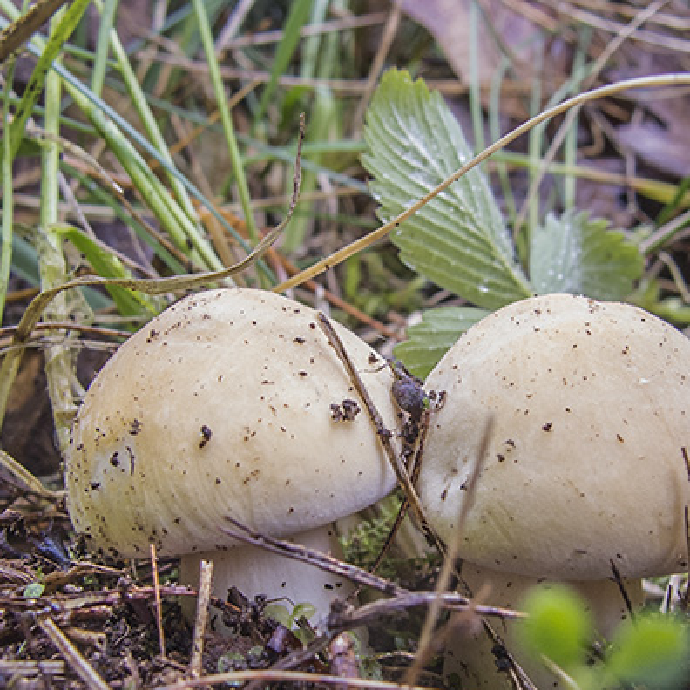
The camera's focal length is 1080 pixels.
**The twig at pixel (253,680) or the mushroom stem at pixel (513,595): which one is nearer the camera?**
the twig

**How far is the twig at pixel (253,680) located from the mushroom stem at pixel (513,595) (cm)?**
5.1 centimetres

